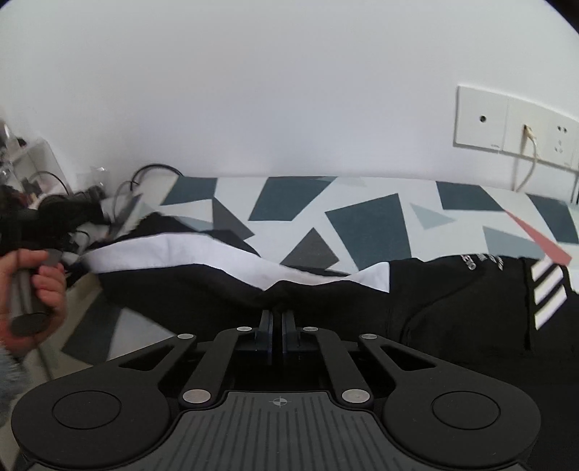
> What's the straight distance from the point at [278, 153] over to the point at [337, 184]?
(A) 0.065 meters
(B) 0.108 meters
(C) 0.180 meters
(B)
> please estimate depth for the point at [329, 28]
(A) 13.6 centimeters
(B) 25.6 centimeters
(B)
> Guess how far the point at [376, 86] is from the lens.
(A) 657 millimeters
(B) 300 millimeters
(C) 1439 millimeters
(B)
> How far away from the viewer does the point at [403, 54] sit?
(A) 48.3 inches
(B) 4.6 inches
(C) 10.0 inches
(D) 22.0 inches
(C)
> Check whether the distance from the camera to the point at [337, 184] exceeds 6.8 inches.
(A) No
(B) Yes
(B)
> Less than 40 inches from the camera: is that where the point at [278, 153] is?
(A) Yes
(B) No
(A)
